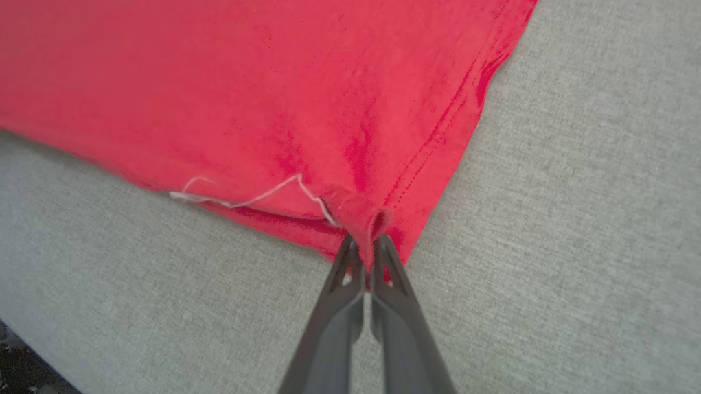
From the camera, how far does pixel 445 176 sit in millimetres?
155

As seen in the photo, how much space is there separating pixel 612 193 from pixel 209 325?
19.9cm

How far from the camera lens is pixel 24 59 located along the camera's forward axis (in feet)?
0.78

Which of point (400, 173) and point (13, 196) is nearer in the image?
point (400, 173)

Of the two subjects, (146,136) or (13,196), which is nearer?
(146,136)

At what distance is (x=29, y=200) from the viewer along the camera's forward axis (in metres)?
0.21

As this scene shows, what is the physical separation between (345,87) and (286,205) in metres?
0.07

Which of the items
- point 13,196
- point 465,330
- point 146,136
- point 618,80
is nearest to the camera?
point 465,330

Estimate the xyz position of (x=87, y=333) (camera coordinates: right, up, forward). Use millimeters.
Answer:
(-148, -77, 184)

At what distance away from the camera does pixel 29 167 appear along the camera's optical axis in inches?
8.59

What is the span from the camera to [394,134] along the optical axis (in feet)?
0.53

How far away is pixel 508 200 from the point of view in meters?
0.15

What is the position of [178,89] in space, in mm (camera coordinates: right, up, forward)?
(-101, 63, 199)

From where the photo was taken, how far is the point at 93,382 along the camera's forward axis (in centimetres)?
17.7

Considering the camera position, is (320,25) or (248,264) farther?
(320,25)

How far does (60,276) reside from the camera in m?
0.20

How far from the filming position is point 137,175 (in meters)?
0.19

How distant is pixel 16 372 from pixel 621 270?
23.88 inches

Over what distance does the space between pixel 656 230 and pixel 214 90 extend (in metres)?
0.23

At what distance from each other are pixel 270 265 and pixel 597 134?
0.554ft

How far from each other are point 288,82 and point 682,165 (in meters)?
0.19

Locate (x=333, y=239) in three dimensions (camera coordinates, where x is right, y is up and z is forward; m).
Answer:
(-0.008, -0.019, 0.145)

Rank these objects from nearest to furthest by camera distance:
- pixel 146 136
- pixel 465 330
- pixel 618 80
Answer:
1. pixel 465 330
2. pixel 618 80
3. pixel 146 136
